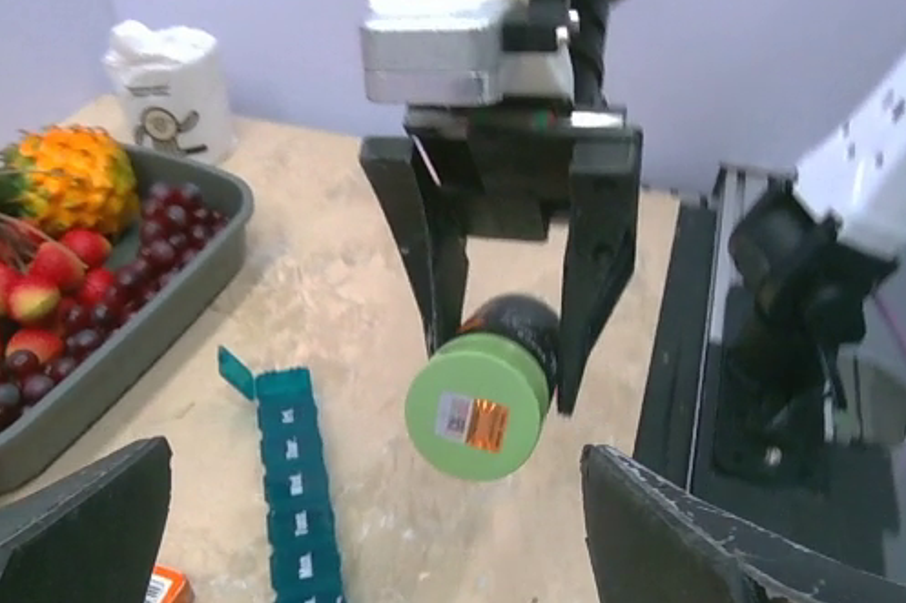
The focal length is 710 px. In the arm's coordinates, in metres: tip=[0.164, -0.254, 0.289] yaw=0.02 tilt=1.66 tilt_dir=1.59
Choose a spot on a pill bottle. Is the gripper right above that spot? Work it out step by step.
Pill bottle: at (480, 396)
Spot straight below the gripper: below the image
Error right in the image ≈ 0.030 m
Error up in the image ≈ 0.079 m
Image right, in the arm's axes = (cos(yaw), sin(yaw)) = (cos(0.02), sin(0.02)) = (1.000, 0.020)
Image up, in the arm's axes = (-sin(yaw), cos(yaw)) = (-0.020, 1.000)
Move = error right × image right + error up × image up = 0.030 × (1.000, 0.020) + 0.079 × (-0.020, 1.000) = (0.028, 0.080) m
New position = tip + move = (0.164, -0.254) + (0.028, 0.080) = (0.192, -0.174) m
Length of the move = √(0.028² + 0.080²) = 0.085 m
Lined up (within 0.02 m)? 0.085 ≥ 0.02, so no
